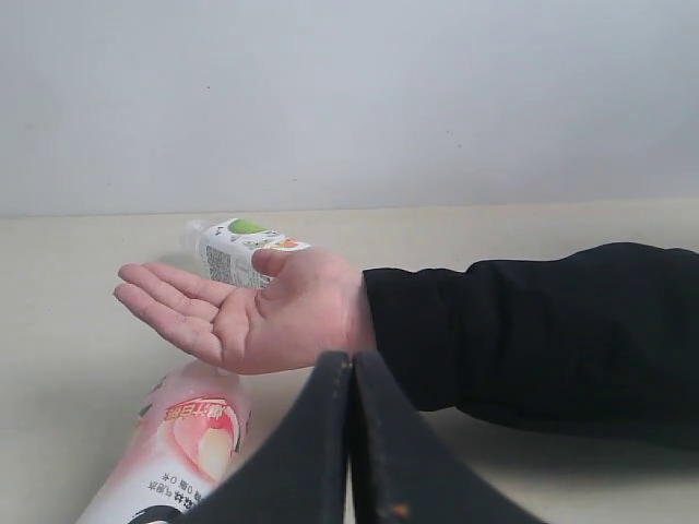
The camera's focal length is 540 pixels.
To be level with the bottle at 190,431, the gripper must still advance 150 mm.
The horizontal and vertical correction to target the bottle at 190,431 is 87 mm left and 136 mm down.
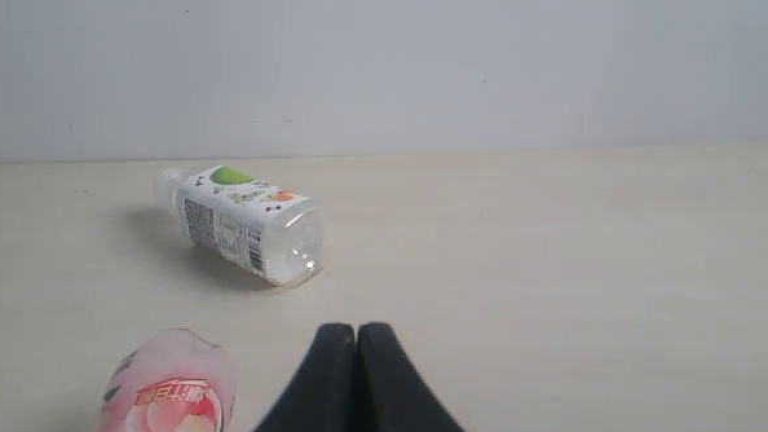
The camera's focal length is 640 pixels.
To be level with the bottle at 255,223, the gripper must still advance 327 mm.
